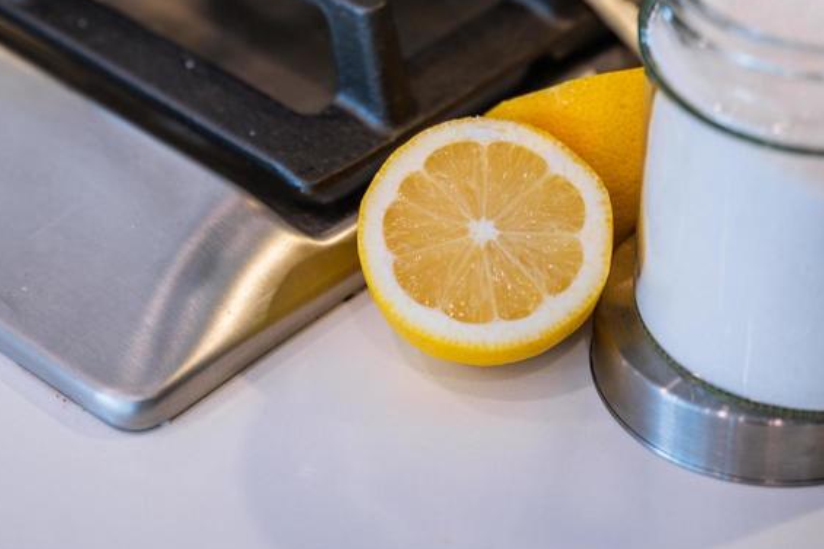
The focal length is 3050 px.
> To pick up the lemon slice @ column 484, row 240, how wide is it across? Reply in plain English.
From the image, the width of the lemon slice @ column 484, row 240 is estimated at 6.1 cm.
> Estimate the camera's range to the lemon slice @ column 484, row 240. Reply in plain English.
Judging by eye, the lemon slice @ column 484, row 240 is 74.0 cm from the camera.
